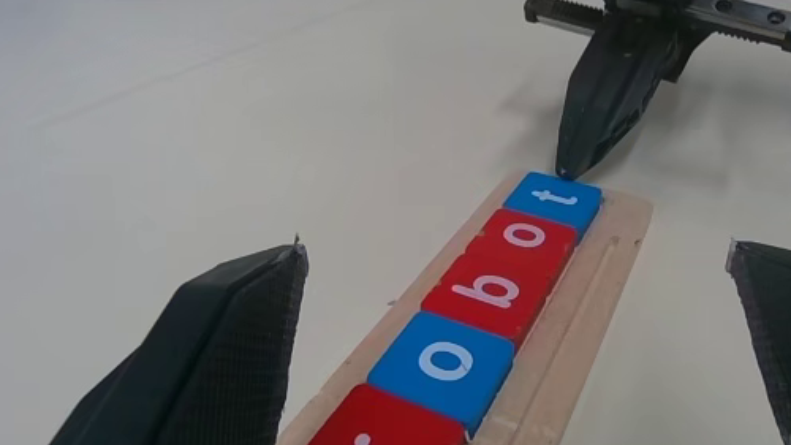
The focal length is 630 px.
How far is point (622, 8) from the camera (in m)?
0.269
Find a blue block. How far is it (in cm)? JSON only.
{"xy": [443, 365], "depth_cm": 16.5}
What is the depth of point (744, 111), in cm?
33.7
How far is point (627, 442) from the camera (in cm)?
15.8
